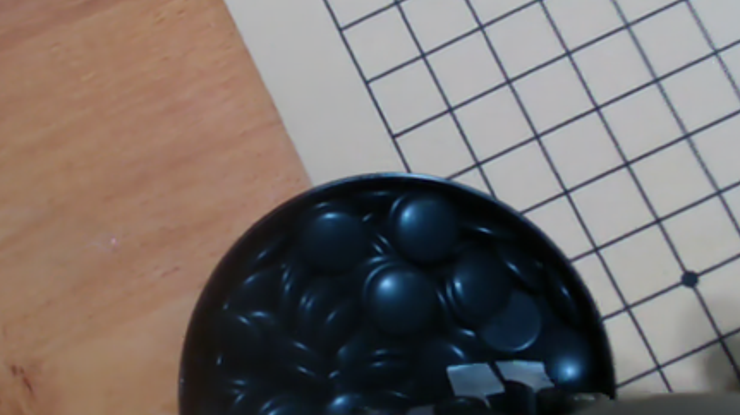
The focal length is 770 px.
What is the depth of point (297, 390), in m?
0.24
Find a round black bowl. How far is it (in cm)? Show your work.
Position in the image: (392, 282)
Edges: (184, 345), (572, 269)
Size in the image = √((572 − 184)² + (345 − 269)²) = 395 px
Physical size ≈ 11.9 cm
Distance from the camera = focal length × physical size ÷ size in the image = 770 × 11.9 ÷ 395 = 23.2 cm
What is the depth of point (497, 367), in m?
0.23
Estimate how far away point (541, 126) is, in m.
0.28
